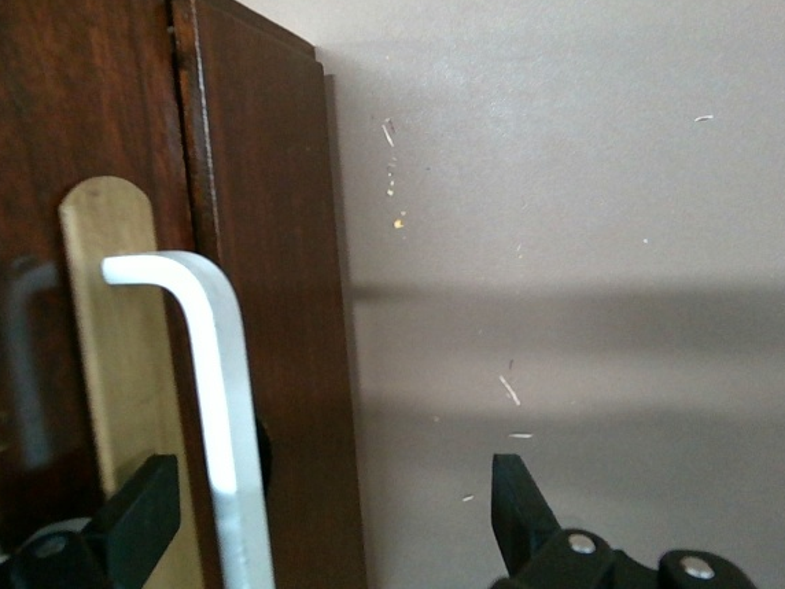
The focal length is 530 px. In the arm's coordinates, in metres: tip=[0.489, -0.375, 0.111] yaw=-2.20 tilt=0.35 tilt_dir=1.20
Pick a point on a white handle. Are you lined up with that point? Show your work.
White handle: at (203, 293)
Where the gripper would land: (428, 345)
Offset right in the picture ≈ -0.017 m
Offset up in the picture ≈ 0.062 m
Picture right, in the arm's axes = (cos(yaw), sin(yaw)) = (cos(-2.20), sin(-2.20)) = (-0.589, -0.808)
Picture up, in the arm's axes = (-sin(yaw), cos(yaw)) = (0.808, -0.589)
Move = offset right · picture right + offset up · picture up = -0.017 · (-0.589, -0.808) + 0.062 · (0.808, -0.589) = (0.060, -0.023) m
Goal = tip + move = (0.489, -0.375) + (0.060, -0.023) = (0.549, -0.398) m
Distance to move = √(0.060² + (-0.023)²) = 0.064 m
Lined up (within 0.02 m)? 0.064 ≥ 0.02, so no
